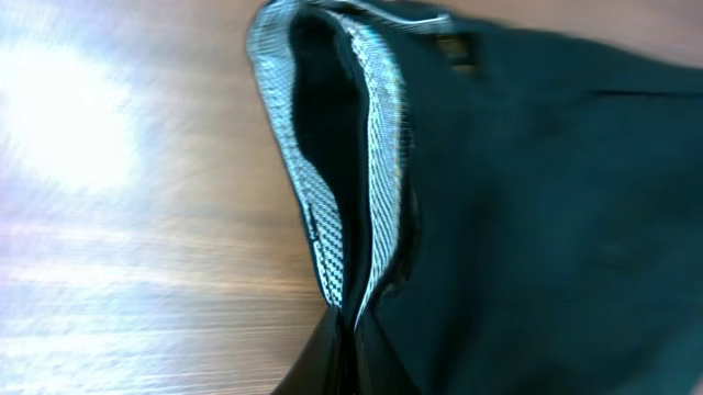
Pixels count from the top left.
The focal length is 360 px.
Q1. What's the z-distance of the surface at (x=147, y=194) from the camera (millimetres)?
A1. It's roughly 205 millimetres from the lens.

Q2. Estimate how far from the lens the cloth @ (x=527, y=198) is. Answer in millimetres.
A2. Around 263 millimetres.

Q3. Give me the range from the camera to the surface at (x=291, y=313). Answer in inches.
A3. 9 inches.

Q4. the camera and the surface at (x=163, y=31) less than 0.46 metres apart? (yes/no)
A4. Yes.

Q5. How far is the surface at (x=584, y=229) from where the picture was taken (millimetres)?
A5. Its depth is about 282 millimetres.

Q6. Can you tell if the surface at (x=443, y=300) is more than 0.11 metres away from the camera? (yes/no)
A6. Yes.

